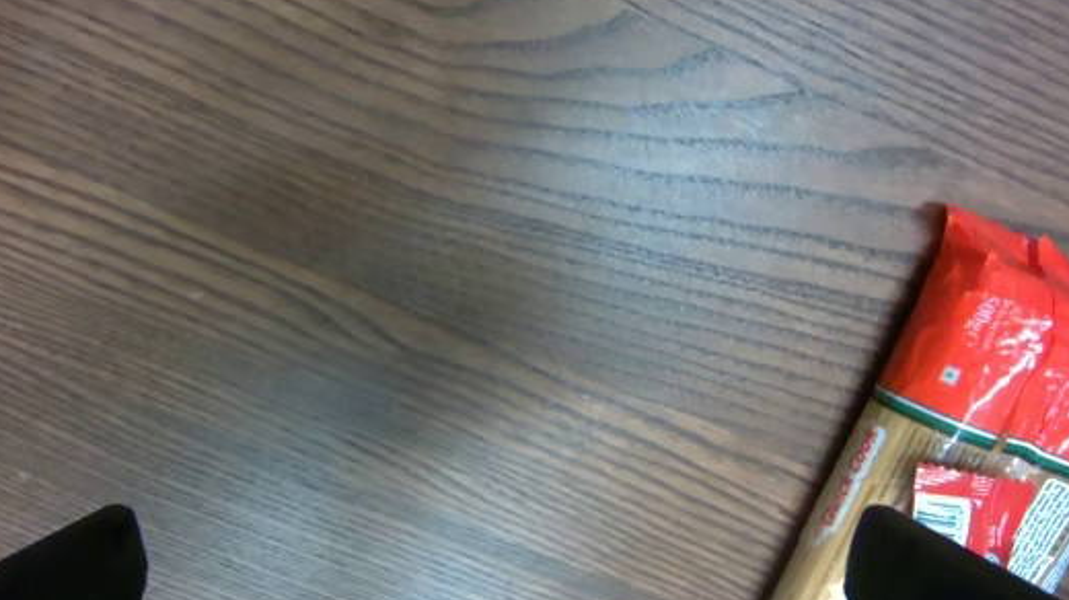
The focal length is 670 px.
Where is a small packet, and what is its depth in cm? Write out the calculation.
Position in the image: (969, 504)
Endpoints: (915, 485), (1018, 525)
Apparent size = √((1018 − 915)² + (525 − 485)²) = 110 px
Physical size ≈ 3.6 cm
Distance from the camera = focal length × physical size ÷ apparent size = 670 × 3.6 ÷ 110 = 21.9 cm
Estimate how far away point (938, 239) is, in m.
0.233
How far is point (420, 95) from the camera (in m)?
0.223
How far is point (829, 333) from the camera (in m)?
0.240
